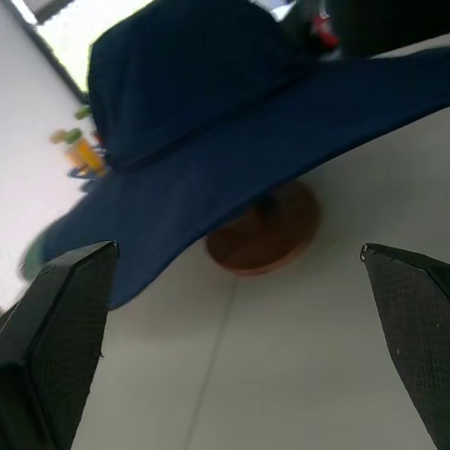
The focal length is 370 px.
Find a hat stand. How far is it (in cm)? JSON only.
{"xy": [232, 244], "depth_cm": 38.9}
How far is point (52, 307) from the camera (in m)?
0.07
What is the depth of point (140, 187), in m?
0.31
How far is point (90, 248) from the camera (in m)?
0.09
